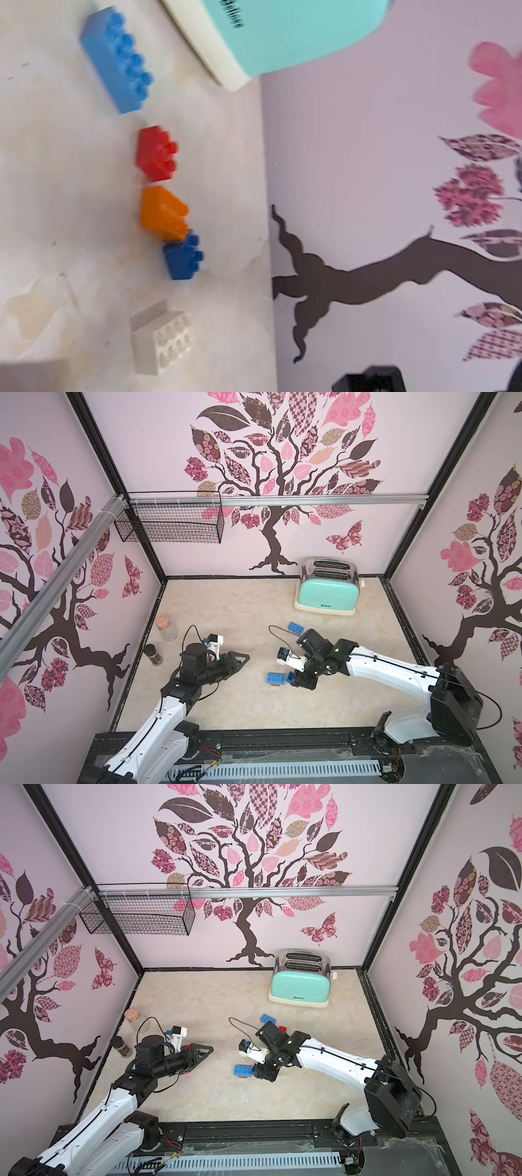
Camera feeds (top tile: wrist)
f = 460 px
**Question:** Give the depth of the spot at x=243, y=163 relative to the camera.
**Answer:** 0.660 meters

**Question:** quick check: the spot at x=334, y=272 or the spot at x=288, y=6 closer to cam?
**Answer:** the spot at x=288, y=6

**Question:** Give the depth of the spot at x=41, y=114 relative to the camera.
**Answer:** 0.256 meters

